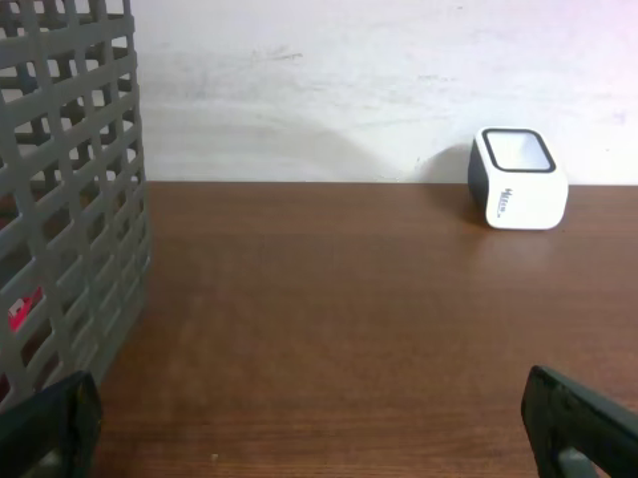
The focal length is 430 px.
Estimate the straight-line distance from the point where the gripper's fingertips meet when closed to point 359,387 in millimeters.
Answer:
227

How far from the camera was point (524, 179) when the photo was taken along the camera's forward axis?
1.587 ft

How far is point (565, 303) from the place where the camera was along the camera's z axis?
0.393 meters

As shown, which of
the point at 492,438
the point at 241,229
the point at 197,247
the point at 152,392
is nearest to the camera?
the point at 492,438

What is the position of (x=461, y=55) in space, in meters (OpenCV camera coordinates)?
(0.181, -0.233, 0.546)

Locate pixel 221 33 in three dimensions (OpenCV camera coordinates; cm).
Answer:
(-12.3, -25.7, 53.8)

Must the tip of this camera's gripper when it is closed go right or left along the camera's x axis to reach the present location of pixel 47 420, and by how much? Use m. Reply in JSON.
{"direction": "left", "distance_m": 0.047}

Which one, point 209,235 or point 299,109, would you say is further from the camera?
point 299,109

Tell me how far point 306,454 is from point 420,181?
18.01 inches

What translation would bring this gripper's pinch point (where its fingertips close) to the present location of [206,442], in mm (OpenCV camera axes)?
(-68, 93, 172)

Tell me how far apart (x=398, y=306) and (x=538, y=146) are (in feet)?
0.976

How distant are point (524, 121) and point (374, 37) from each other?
0.772 feet

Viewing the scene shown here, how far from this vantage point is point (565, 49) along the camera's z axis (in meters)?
0.541

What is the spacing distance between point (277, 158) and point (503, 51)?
32.6 cm

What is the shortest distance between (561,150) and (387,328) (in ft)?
1.399

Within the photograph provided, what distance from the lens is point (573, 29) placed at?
530 mm

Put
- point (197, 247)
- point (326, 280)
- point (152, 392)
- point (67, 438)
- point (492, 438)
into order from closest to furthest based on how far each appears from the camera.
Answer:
point (67, 438), point (492, 438), point (152, 392), point (326, 280), point (197, 247)

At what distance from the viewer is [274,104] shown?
0.580 metres

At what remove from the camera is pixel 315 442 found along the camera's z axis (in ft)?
0.882

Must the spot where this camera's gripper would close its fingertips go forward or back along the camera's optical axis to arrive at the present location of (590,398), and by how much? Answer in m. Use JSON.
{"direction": "back", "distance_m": 0.017}

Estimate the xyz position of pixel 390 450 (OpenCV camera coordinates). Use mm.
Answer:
(44, 131, 265)

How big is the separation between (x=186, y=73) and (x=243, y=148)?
0.397 feet

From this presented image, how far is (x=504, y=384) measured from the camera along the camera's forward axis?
311mm

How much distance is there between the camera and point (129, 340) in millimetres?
343

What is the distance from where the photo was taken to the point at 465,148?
0.607 metres

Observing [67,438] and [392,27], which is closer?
[67,438]

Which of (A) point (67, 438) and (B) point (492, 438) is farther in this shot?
(B) point (492, 438)
